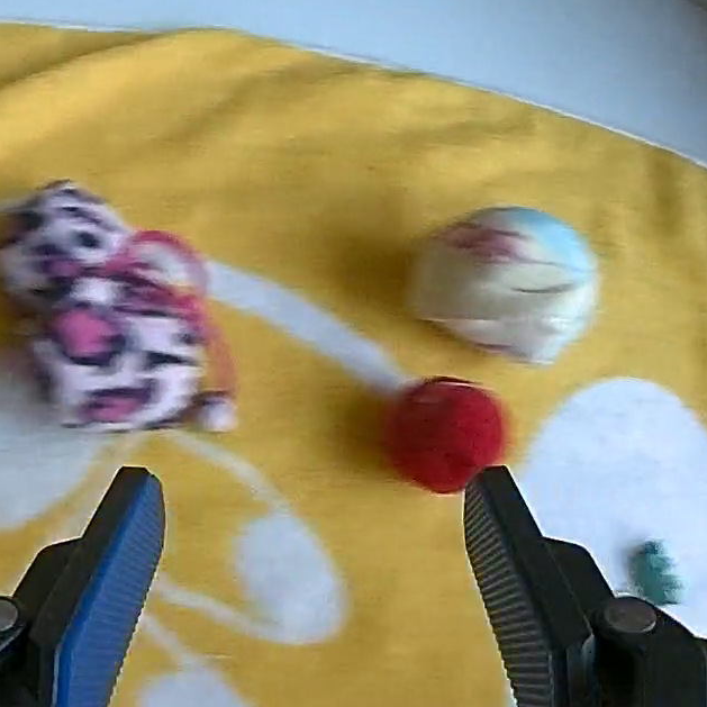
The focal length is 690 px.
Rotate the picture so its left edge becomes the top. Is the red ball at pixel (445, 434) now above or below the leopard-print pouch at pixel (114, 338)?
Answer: below
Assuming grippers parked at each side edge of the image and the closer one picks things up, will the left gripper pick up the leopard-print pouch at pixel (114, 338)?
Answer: yes
